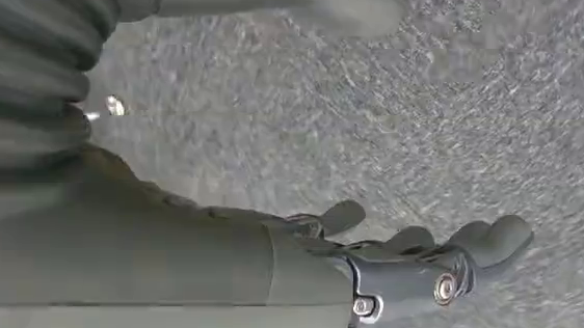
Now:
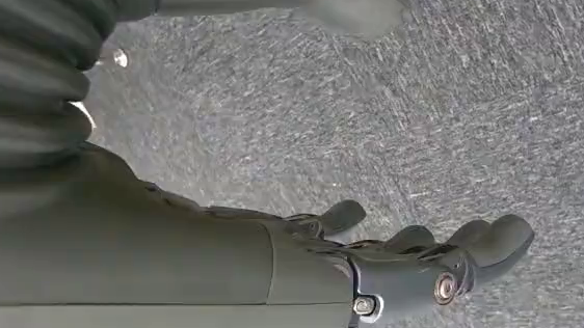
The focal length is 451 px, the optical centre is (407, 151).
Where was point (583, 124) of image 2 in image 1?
[561, 79]
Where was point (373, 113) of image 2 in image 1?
[362, 140]
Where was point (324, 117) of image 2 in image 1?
[317, 160]
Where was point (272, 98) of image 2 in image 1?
[263, 158]
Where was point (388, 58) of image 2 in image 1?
[359, 81]
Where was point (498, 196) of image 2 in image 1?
[505, 180]
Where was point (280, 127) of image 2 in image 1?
[278, 185]
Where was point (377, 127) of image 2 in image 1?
[370, 152]
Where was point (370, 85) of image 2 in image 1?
[351, 113]
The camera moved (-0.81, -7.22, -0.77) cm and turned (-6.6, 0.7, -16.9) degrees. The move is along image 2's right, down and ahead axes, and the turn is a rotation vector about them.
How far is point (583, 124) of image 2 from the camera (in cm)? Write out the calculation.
Match in image 1: (561, 79)
Lens distortion: small
Without the rotation = (561, 79) rotated by (6.6, -0.7, 16.9) degrees = (580, 74)
Disparity in y = 74 - 124 = -50 px
Pixels from centre = 74 - 151 = -77 px
Depth = (focal length * move down - pixels from centre * move ahead) / disparity = (451 * (-7.22) - (-77) * (-0.77)) / (-50) = (-3256.22 - 59.29) / (-50) = -3315.51 / (-50) = 66.3 cm
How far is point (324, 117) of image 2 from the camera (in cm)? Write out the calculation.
Match in image 1: (317, 160)
Lens distortion: small
Without the rotation = (317, 160) rotated by (6.6, -0.7, 16.9) degrees = (320, 81)
Disparity in y = 81 - 117 = -36 px
Pixels from centre = 81 - 151 = -70 px
Depth = (focal length * move down - pixels from centre * move ahead) / disparity = (451 * (-7.22) - (-70) * (-0.77)) / (-36) = (-3256.22 - 53.9) / (-36) = -3310.12 / (-36) = 91.9 cm
